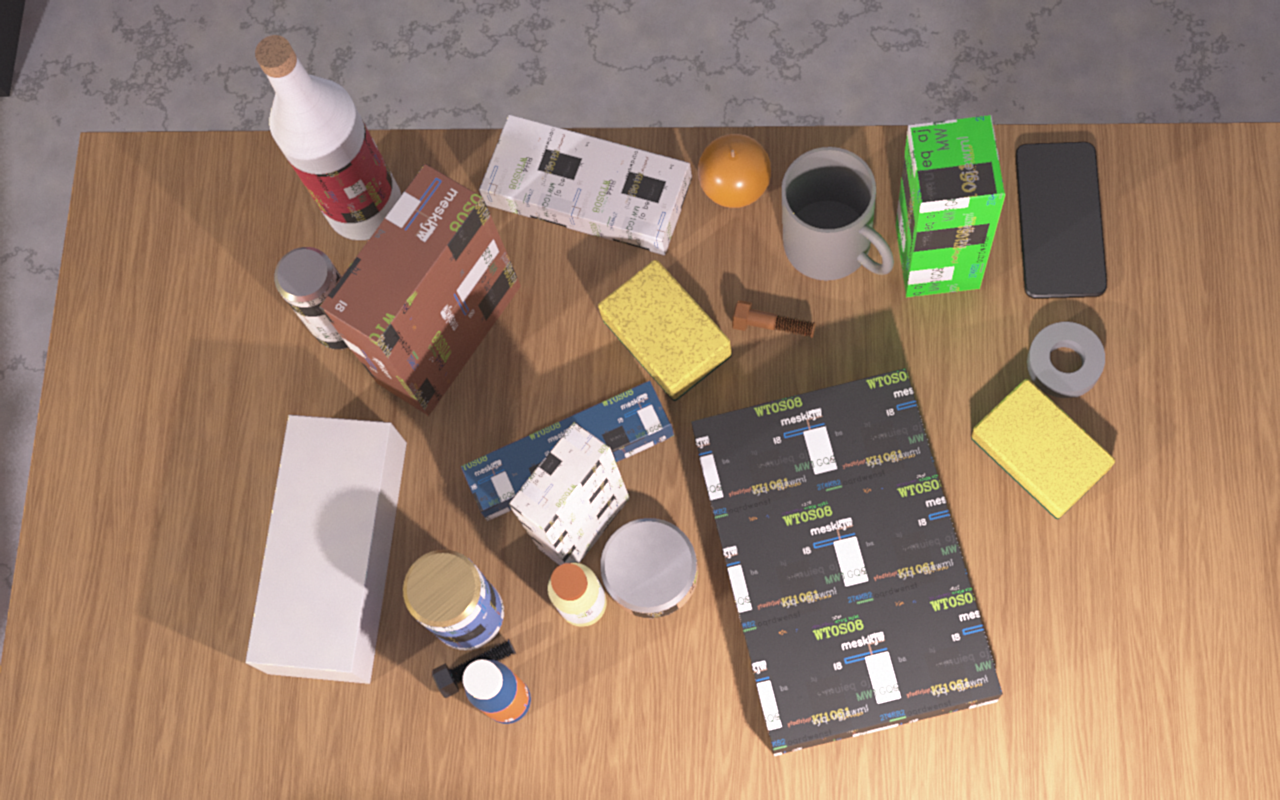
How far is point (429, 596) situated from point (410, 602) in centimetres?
1.7

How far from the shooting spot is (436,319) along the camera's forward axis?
1.483 meters

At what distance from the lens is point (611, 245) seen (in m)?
1.628

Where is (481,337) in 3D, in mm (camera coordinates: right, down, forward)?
(-150, -59, 1603)

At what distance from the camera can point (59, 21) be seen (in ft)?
9.313

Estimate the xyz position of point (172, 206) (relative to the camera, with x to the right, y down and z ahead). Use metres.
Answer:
(-0.464, -0.192, 1.684)

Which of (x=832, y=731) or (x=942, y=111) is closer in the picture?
(x=832, y=731)

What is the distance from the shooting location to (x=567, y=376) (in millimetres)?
1592

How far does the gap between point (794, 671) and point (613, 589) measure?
0.174 meters

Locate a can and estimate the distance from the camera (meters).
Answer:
[649, 568], 1.493 meters

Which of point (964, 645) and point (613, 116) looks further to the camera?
point (613, 116)

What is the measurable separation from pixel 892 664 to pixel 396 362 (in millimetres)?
494

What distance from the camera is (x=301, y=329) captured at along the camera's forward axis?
5.351 feet

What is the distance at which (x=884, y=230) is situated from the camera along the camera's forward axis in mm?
1607

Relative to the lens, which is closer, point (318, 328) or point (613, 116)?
point (318, 328)

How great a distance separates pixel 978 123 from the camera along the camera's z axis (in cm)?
140.2

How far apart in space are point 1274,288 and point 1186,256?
83 mm

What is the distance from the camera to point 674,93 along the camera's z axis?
269.3 centimetres
